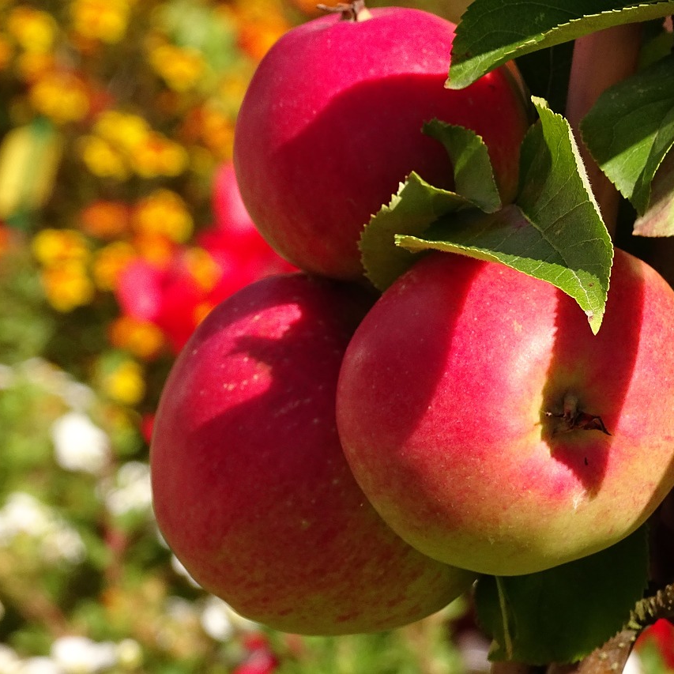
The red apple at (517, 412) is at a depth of 0.31 metres.
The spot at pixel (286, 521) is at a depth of 0.36 metres.
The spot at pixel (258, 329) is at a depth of 0.37 metres.
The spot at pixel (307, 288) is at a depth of 0.38 metres.
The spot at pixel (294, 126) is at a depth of 0.35 metres.
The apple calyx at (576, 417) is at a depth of 0.31 metres.
